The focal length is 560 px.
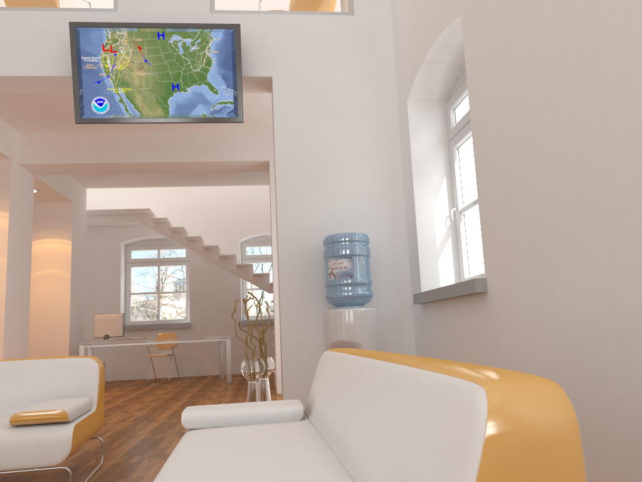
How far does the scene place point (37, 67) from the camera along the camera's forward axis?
474 cm

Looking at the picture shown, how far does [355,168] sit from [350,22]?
1.39 meters

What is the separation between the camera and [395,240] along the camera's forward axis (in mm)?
4812

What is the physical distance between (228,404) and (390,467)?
1.54 metres

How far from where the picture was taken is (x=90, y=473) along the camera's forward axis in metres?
3.19

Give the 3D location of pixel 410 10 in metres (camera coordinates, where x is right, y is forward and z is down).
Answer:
(0.73, 4.51, -1.86)

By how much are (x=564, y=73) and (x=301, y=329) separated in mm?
2956

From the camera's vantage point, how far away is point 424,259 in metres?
4.49

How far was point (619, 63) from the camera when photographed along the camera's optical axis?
6.37ft

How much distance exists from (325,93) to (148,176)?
16.9ft

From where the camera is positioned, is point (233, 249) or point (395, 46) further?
point (233, 249)

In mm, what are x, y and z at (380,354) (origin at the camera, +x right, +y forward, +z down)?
(191, 1795, 365)

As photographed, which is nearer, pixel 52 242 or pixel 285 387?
pixel 285 387

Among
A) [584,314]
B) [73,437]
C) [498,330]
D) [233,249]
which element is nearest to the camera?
[584,314]

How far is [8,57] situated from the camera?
15.5ft

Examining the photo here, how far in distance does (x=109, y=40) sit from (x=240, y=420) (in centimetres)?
357

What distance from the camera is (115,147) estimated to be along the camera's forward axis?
7165mm

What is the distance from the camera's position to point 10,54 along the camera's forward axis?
15.5 ft

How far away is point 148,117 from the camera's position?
469 centimetres

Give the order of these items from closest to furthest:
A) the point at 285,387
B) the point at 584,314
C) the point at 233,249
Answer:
the point at 584,314 < the point at 285,387 < the point at 233,249

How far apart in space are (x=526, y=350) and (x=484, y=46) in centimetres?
166

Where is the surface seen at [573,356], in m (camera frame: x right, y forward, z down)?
(1.04, 2.28, 0.48)

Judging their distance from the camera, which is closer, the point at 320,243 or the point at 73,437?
the point at 73,437
